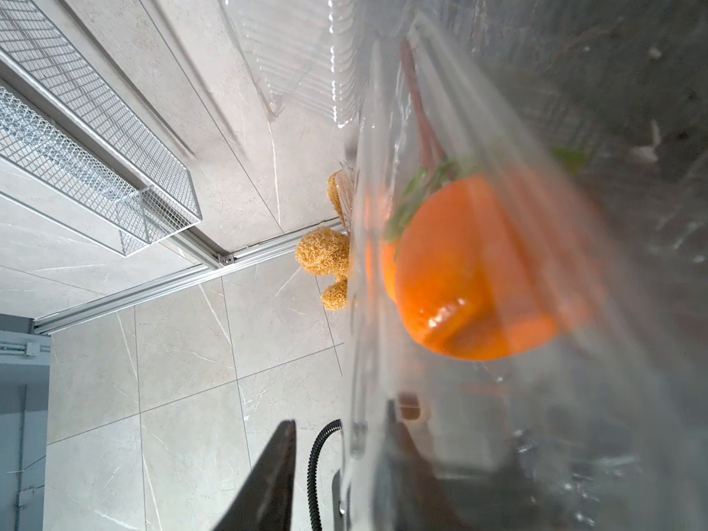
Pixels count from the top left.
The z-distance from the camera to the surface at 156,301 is 796 mm.
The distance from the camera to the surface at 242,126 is 457 mm.
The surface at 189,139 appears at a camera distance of 448 mm.
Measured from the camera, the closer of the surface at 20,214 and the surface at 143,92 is the surface at 143,92.
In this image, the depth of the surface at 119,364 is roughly 751 mm.
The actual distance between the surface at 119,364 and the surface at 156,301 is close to 170 mm.
